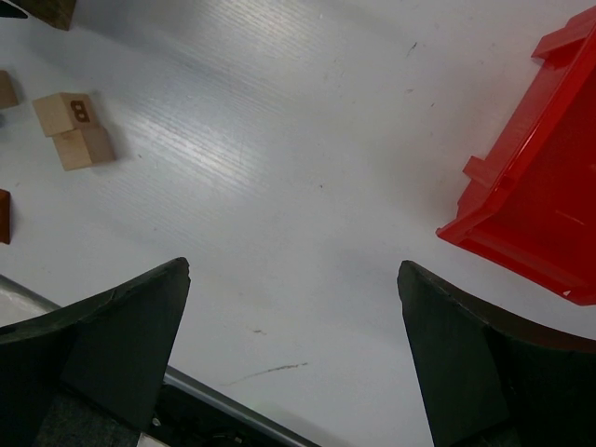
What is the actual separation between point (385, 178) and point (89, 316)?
0.245 metres

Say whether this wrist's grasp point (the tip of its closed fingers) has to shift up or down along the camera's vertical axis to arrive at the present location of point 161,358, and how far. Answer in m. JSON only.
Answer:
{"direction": "down", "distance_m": 0.027}

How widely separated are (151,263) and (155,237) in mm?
28

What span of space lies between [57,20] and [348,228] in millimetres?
290

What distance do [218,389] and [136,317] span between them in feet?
1.056

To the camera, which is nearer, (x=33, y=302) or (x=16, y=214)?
(x=16, y=214)

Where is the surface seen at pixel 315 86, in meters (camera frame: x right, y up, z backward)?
(0.008, 0.105, -0.283)

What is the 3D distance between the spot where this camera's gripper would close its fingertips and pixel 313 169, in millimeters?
165

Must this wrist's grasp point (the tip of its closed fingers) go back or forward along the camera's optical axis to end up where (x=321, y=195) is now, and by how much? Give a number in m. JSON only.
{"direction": "forward", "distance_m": 0.158}

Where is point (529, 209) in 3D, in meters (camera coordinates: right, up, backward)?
(0.174, 0.010, -0.282)

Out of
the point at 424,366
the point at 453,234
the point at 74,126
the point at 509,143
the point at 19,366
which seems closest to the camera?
the point at 19,366

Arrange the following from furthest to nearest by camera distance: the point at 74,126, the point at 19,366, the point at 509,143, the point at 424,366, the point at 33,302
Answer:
1. the point at 33,302
2. the point at 74,126
3. the point at 509,143
4. the point at 424,366
5. the point at 19,366

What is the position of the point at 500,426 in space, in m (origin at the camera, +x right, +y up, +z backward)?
(0.039, -0.041, -0.072)

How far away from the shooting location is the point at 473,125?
0.273 metres

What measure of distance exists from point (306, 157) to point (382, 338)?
17.8cm

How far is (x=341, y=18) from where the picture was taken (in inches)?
10.51

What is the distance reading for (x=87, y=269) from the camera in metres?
0.368

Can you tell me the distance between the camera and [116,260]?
0.359m

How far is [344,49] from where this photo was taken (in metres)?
0.273

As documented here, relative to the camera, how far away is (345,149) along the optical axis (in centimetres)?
29.4

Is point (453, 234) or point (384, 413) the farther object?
point (384, 413)

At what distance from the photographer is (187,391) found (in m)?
0.389

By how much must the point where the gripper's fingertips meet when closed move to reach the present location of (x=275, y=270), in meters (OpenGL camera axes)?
(-0.022, -0.026, -0.185)

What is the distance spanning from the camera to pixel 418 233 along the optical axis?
30.3 cm

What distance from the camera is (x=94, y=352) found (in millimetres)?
84

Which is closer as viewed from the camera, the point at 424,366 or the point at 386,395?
the point at 424,366

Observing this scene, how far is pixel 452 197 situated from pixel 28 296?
0.438 m
